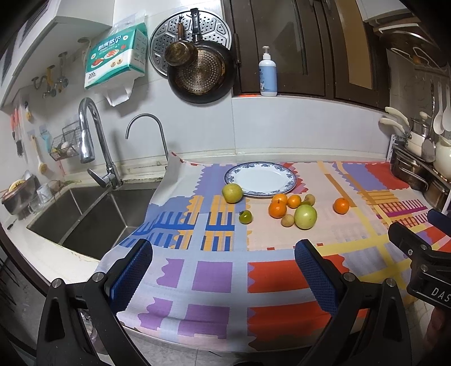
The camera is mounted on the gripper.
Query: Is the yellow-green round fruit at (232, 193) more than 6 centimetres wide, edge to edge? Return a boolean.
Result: false
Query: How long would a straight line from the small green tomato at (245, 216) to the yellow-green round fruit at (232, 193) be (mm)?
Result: ~77 millimetres
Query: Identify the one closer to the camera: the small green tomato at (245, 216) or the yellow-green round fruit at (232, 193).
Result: the small green tomato
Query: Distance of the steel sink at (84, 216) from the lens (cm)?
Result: ~46.5 centimetres
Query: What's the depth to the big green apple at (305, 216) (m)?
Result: ~0.311 metres
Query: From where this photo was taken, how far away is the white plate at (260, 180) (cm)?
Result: ~51.4 centimetres
